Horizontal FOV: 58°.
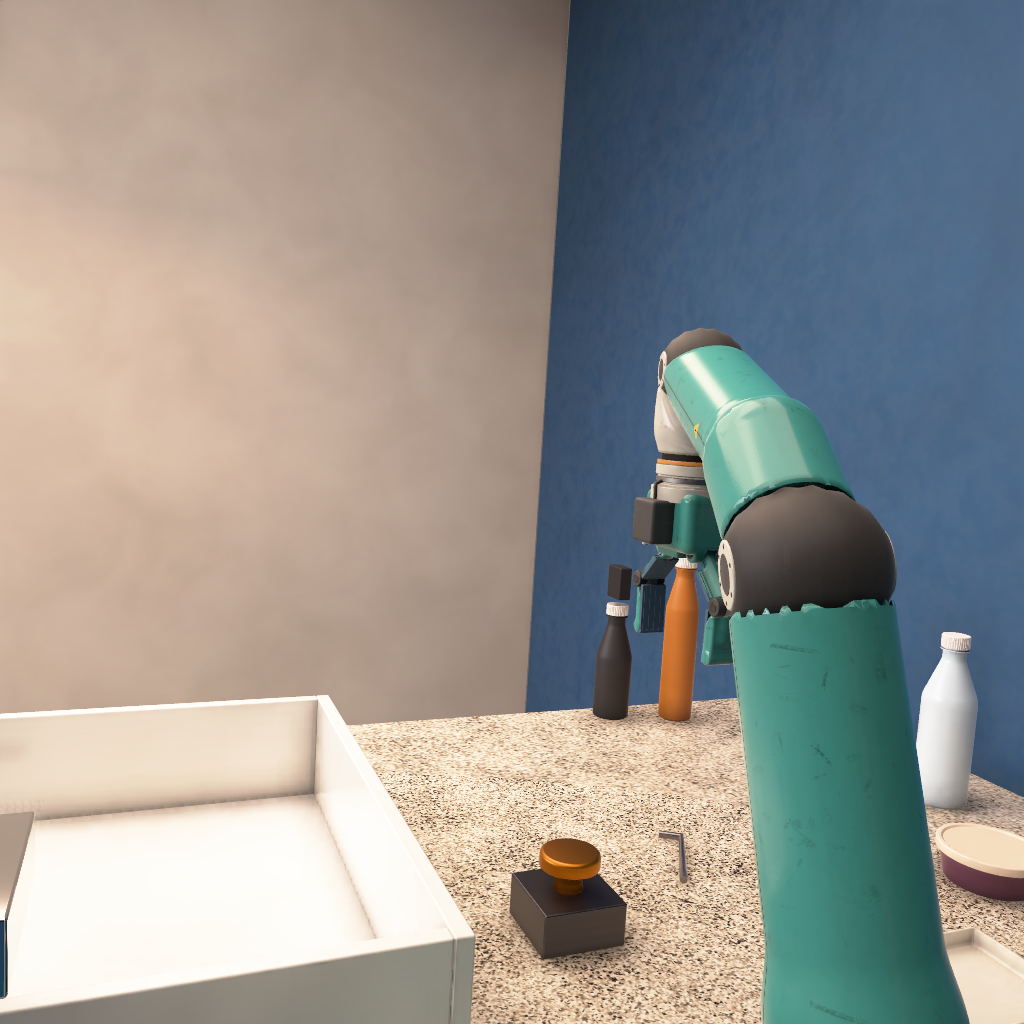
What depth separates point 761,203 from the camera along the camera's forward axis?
214.2 cm

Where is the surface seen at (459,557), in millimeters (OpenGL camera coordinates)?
(-187, -162, -3280)

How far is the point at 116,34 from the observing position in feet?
8.834

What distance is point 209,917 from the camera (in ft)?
2.684

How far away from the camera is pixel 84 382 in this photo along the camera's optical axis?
9.088 feet

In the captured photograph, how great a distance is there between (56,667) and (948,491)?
2539 millimetres

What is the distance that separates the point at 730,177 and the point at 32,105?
197.5cm

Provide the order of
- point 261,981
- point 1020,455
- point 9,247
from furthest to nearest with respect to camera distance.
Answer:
point 9,247
point 1020,455
point 261,981

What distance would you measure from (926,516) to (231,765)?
50.19 inches

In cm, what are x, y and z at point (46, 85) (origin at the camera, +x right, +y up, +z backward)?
(-133.6, 122.4, -264.3)

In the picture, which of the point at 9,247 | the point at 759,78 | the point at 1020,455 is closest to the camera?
the point at 1020,455

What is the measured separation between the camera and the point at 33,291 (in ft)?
8.832

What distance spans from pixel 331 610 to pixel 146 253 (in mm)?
1269

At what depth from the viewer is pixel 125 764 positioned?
100.9cm

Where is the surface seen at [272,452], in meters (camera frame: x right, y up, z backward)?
(-0.780, 0.194, -2.998)

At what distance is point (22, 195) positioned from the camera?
2653mm

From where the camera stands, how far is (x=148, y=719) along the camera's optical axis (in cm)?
101.3

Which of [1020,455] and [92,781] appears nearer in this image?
[92,781]

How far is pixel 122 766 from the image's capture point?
39.70 inches

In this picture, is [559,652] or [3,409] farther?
[559,652]

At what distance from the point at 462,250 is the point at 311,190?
1.745 feet

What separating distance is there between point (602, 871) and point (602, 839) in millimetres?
74

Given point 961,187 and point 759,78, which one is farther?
point 759,78
